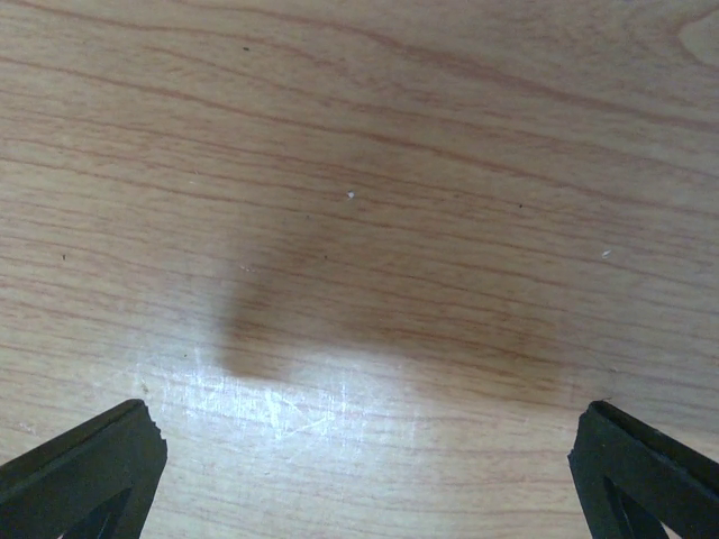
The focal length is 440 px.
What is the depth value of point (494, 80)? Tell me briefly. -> Somewhere near 9 cm.
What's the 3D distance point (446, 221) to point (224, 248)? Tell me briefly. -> It's about 5 cm.
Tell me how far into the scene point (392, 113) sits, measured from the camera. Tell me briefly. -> The depth is 10 cm.
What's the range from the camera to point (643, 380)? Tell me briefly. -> The camera is 10 cm from point (643, 380).
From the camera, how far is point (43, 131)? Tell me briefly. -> Approximately 11 cm.
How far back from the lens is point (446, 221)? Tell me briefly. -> Estimated at 10 cm.
